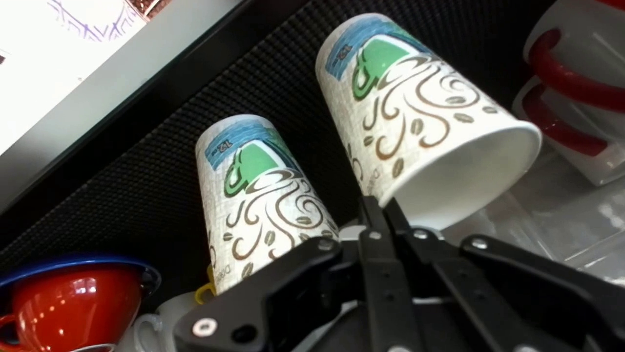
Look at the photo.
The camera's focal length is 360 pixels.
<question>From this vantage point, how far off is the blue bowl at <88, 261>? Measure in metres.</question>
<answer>0.27 m</answer>
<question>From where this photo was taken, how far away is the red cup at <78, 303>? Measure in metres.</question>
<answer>0.28 m</answer>
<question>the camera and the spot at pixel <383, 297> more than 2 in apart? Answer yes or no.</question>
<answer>yes</answer>
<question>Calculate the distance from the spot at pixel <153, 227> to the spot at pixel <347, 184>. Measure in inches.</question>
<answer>7 in</answer>
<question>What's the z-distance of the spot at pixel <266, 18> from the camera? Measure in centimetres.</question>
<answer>18 cm</answer>
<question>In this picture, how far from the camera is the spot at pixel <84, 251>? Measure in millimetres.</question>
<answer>281 mm</answer>
